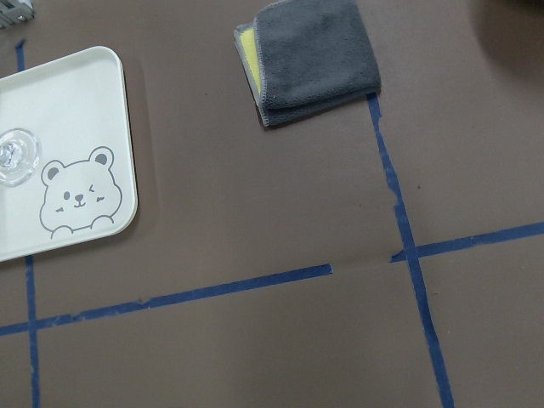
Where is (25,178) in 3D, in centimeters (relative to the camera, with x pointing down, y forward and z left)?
(-2.8, 45.4, 28.7)

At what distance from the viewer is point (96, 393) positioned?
0.390 m

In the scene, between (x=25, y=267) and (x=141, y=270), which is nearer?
(x=141, y=270)

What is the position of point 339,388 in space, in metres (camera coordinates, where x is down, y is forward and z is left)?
(0.162, 0.343, -0.058)

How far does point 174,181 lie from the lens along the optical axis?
1.359 feet

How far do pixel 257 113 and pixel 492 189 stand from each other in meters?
0.233

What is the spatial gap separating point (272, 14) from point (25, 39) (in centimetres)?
32.3

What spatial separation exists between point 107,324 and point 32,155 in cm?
21.7

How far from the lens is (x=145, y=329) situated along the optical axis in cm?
39.1

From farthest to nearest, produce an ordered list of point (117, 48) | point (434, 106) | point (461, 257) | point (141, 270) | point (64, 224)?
point (117, 48) → point (64, 224) → point (141, 270) → point (434, 106) → point (461, 257)

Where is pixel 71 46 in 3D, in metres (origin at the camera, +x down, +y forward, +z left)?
(-0.191, 0.479, 0.246)

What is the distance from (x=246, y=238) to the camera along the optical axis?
38.6 centimetres

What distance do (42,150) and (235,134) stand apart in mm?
234

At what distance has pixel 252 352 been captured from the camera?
36.5 centimetres

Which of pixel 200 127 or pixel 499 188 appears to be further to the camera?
pixel 200 127

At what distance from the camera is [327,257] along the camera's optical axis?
36.6cm

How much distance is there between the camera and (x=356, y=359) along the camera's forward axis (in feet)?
1.129

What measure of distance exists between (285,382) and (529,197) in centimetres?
26.9

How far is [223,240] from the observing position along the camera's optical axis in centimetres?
39.0

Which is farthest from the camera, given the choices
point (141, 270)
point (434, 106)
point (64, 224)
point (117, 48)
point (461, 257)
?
point (117, 48)

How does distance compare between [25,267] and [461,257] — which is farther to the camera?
[25,267]

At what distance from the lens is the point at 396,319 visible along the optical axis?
0.343m

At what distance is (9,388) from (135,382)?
0.147 meters
